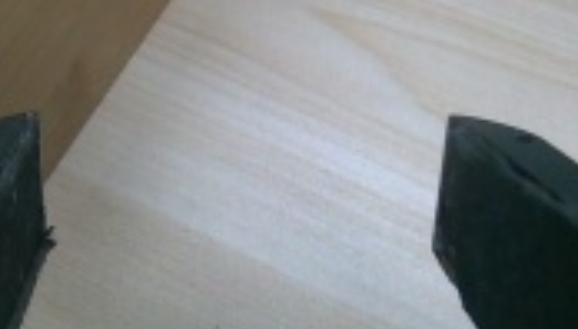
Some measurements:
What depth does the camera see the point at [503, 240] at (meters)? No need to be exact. I'd say 0.09 m.
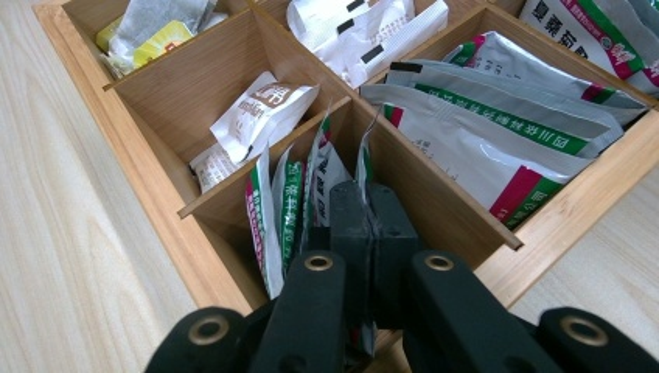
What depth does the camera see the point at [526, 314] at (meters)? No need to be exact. I'd say 0.15 m.
